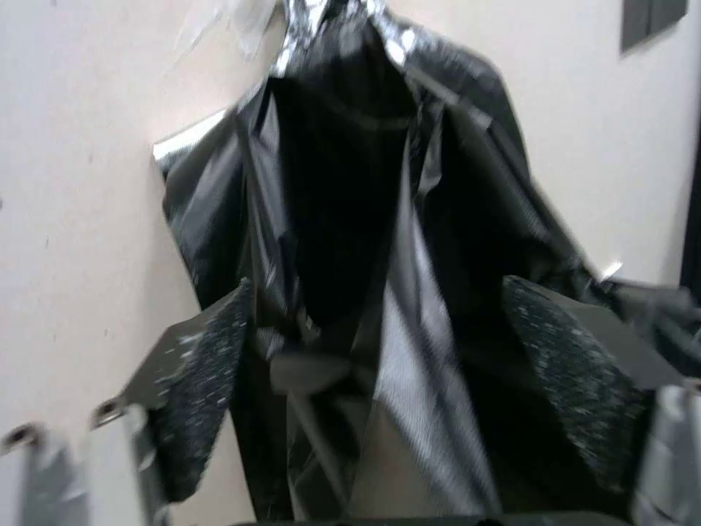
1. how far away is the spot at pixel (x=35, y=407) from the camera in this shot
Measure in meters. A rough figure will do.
0.25
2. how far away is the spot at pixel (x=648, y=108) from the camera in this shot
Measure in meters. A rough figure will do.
0.54
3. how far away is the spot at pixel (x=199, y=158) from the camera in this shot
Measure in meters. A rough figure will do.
0.23
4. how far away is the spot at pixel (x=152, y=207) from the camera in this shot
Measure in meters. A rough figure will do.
0.26
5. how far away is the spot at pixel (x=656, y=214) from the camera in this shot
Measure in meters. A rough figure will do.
0.64
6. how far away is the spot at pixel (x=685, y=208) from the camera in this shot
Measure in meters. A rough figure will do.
0.68
